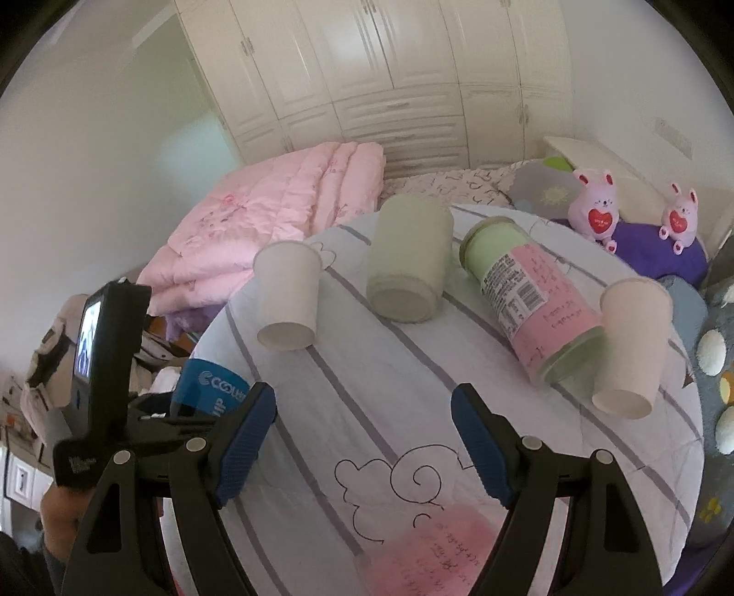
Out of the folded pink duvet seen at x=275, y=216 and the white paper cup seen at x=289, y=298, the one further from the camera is the folded pink duvet.
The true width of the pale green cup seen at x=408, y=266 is 0.068 m.
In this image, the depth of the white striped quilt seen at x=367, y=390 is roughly 0.217 m.
